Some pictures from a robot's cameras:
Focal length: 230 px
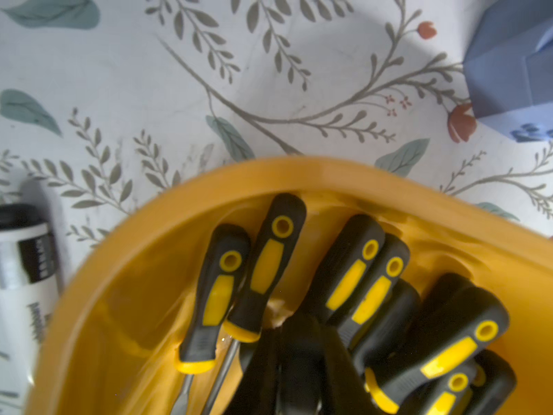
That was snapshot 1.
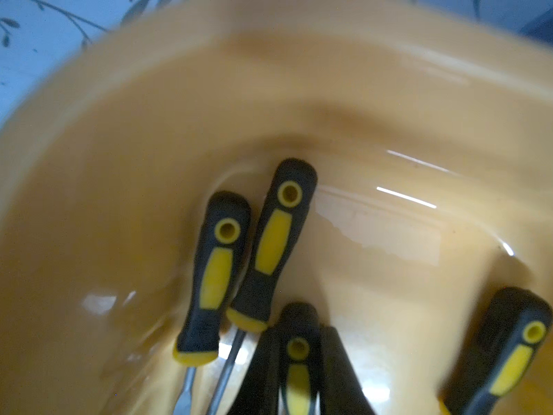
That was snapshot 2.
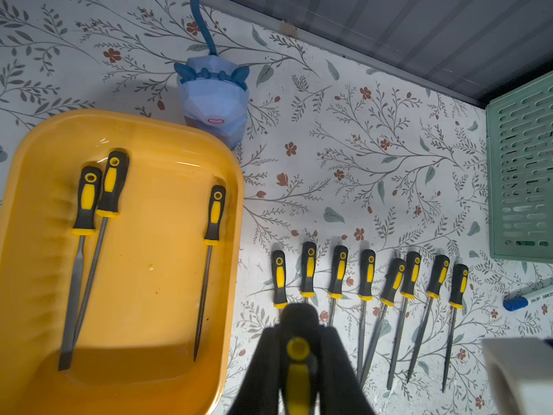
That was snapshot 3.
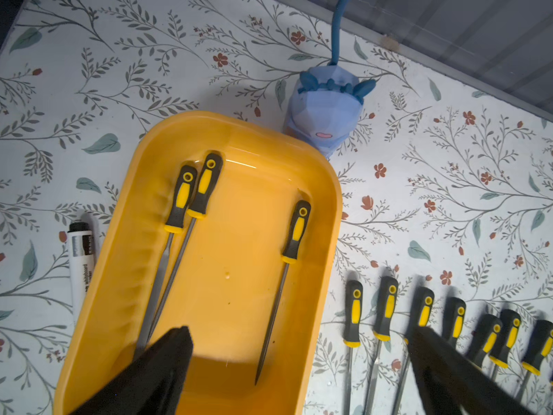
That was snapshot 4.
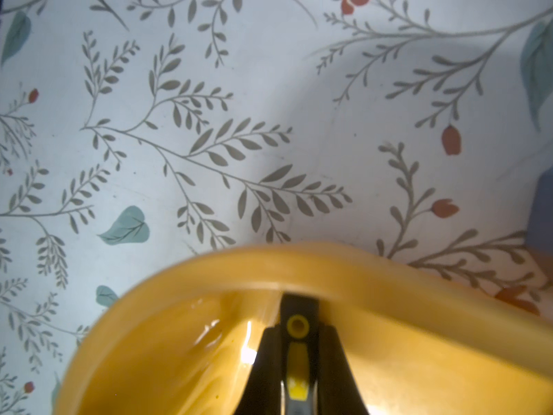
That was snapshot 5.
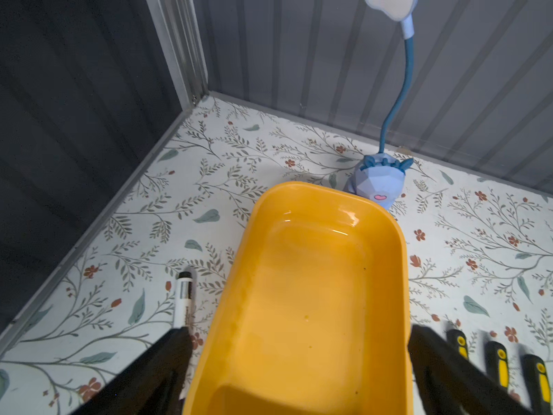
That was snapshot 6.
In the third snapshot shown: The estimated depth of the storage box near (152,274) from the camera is 25.2 cm.
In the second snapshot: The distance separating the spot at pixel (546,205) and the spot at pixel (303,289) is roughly 8.7 cm.
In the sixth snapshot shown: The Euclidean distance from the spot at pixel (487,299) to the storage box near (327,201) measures 23.4 cm.
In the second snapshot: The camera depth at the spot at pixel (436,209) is 8.2 cm.
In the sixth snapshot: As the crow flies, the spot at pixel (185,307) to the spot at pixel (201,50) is 38.9 cm.
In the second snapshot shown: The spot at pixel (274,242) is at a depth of 8.4 cm.
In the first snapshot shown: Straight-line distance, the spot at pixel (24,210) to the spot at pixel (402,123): 15.8 cm.
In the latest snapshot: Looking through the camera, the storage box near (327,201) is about 27.2 cm away.
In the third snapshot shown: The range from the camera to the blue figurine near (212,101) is 19.0 cm.
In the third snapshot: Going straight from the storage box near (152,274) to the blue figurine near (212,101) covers 17.4 cm.
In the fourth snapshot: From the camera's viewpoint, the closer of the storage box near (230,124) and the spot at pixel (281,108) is the storage box near (230,124).
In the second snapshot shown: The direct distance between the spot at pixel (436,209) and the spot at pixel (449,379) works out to 7.3 cm.
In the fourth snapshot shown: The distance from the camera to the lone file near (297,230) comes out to 23.2 cm.
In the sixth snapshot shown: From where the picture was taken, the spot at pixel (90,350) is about 23.7 cm away.
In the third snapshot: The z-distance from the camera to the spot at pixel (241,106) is 20.5 cm.
